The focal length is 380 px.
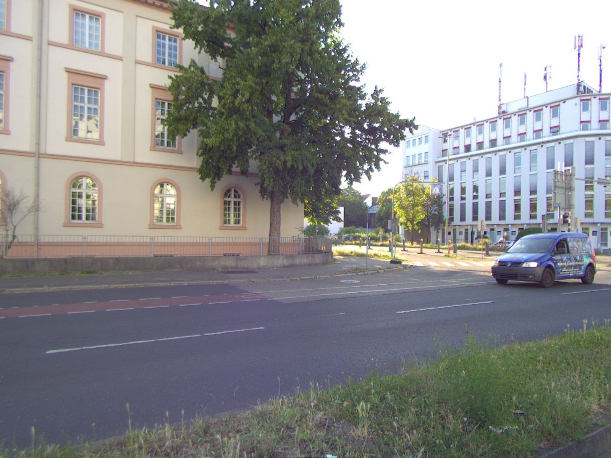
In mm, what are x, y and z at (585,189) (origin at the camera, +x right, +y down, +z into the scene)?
(39261, -5386, 51592)

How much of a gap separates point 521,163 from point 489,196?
6958mm

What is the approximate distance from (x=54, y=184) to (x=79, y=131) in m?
2.70

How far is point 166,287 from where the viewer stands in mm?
11298

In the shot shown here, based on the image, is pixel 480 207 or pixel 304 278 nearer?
pixel 304 278

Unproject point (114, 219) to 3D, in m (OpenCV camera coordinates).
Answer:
(-9.17, -0.42, 18.39)

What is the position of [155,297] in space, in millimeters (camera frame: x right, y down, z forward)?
(-3692, 1615, 9363)

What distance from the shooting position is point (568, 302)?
27.5 feet

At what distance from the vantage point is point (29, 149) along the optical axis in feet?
55.4

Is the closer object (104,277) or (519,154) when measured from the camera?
(104,277)

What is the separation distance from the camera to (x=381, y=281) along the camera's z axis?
43.7 feet

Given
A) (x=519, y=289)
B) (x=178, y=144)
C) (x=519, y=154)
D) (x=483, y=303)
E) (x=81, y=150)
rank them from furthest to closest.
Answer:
(x=519, y=154) → (x=178, y=144) → (x=81, y=150) → (x=519, y=289) → (x=483, y=303)

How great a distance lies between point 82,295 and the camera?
30.9 ft

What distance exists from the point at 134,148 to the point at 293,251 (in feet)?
30.4

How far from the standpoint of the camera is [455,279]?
13.6 m

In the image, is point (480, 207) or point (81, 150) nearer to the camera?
point (81, 150)

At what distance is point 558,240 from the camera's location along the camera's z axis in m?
12.7

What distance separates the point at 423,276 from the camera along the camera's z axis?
50.0 feet

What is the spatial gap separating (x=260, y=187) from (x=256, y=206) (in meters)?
3.04

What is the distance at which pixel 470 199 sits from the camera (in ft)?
214

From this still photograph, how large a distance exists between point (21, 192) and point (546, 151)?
62.5 m

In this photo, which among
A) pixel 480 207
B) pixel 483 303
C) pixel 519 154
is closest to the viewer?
pixel 483 303

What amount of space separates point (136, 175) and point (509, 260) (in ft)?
55.5
